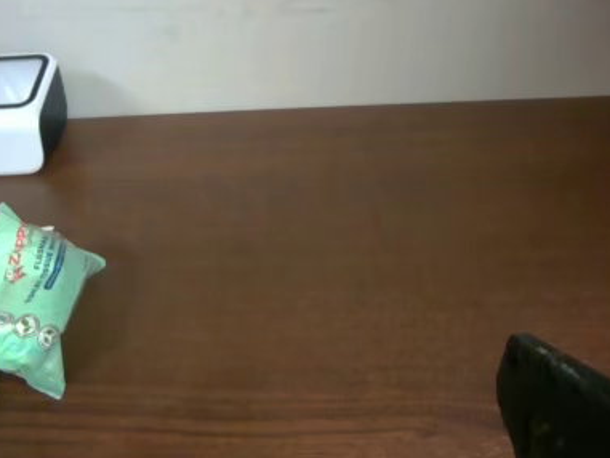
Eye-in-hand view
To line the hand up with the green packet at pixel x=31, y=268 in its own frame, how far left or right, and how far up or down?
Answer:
You'd move 0.131 m to the left and 0.117 m down.
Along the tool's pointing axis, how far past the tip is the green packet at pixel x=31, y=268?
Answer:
It's 0.191 m.
